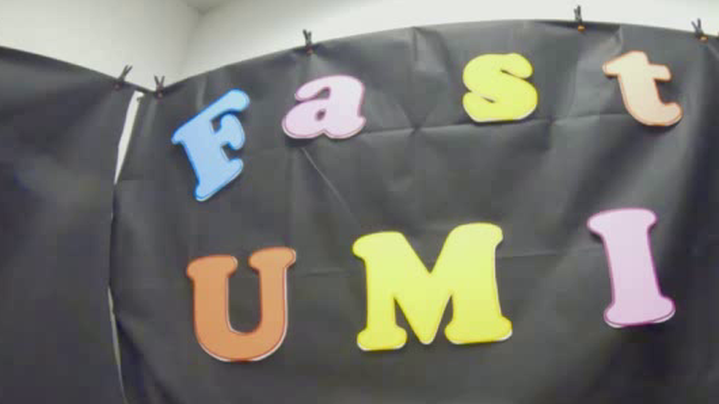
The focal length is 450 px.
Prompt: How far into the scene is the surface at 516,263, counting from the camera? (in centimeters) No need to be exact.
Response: Estimated at 90 cm.

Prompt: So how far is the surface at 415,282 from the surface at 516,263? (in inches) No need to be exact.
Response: My estimate is 9 in.

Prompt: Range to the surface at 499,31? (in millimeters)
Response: About 1128 mm.

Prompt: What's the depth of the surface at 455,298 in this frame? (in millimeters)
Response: Depth: 904 mm.

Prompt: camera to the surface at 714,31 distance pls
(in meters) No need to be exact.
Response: It's about 0.97 m away.

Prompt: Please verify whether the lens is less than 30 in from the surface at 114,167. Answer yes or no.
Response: No

